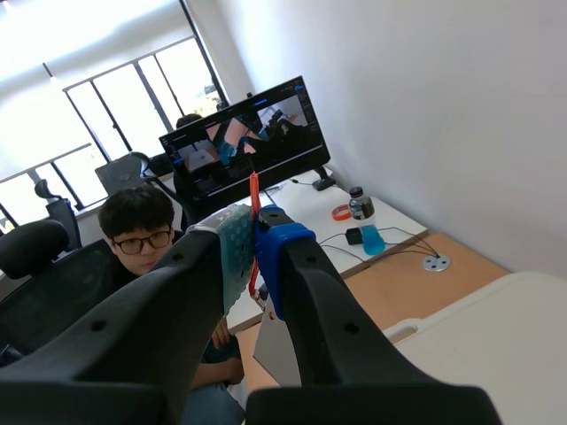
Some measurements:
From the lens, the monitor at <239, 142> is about 1.411 m away.
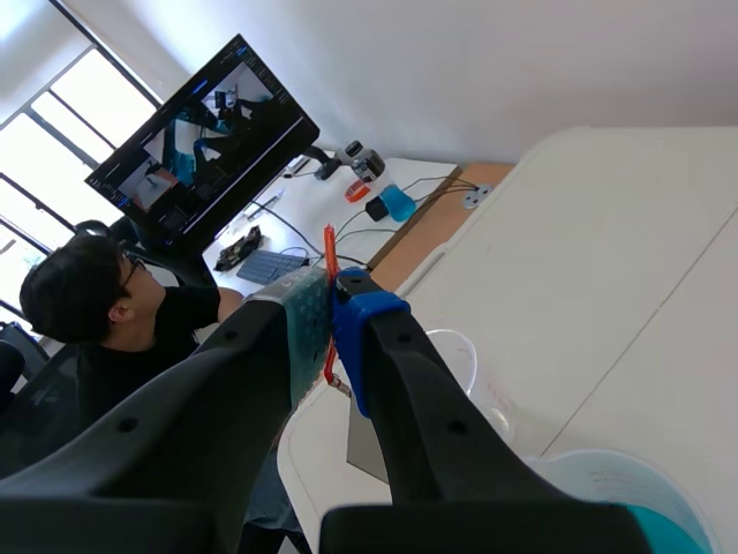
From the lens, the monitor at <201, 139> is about 1.351 m away.
